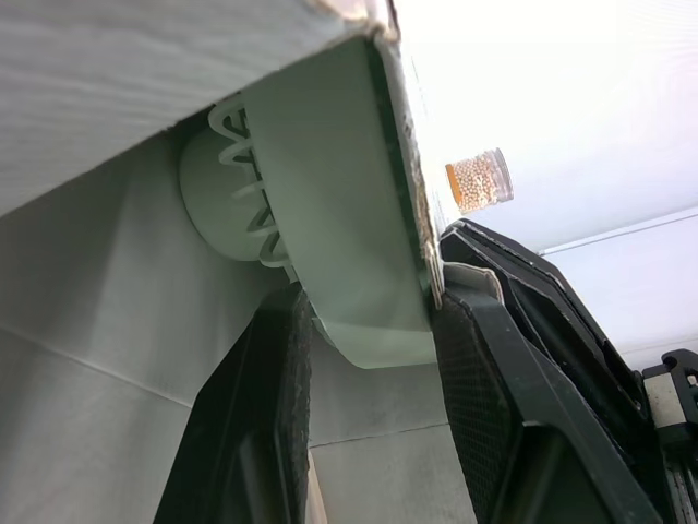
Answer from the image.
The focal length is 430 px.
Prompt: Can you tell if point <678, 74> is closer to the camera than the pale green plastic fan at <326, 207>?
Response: nope

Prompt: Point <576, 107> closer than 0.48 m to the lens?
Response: nope

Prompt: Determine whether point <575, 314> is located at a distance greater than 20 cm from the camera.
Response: nope

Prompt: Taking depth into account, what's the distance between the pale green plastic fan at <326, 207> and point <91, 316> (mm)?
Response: It's about 58 mm.

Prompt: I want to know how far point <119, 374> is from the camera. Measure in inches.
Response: It's about 3.8 in away.

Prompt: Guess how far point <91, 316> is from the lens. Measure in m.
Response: It's 0.092 m away.

